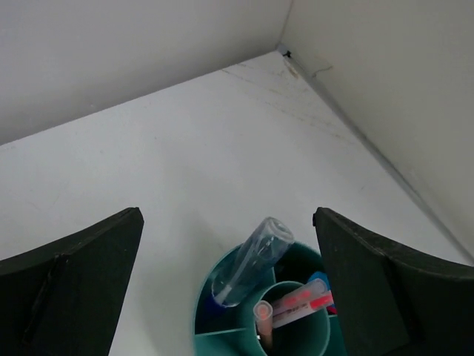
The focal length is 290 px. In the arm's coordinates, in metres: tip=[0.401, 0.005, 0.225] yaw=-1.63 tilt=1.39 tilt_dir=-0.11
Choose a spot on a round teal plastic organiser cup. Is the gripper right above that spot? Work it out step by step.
Round teal plastic organiser cup: at (227, 335)
Where the gripper would land: (188, 282)
Offset right in the picture ≈ 0.030 m
Offset up in the picture ≈ -0.054 m
Picture right, in the arm's axes = (cos(yaw), sin(yaw)) = (cos(-1.63), sin(-1.63)) = (-0.059, -0.998)
Picture up, in the arm's axes = (-sin(yaw), cos(yaw)) = (0.998, -0.059)
Move = offset right × picture right + offset up × picture up = 0.030 × (-0.059, -0.998) + (-0.054) × (0.998, -0.059) = (-0.056, -0.027) m
Target = tip + move = (0.401, 0.005) + (-0.056, -0.027) = (0.345, -0.022) m
Length of the move = √((-0.056)² + (-0.027)²) = 0.062 m
Lined up (within 0.02 m)? 0.062 ≥ 0.02, so no
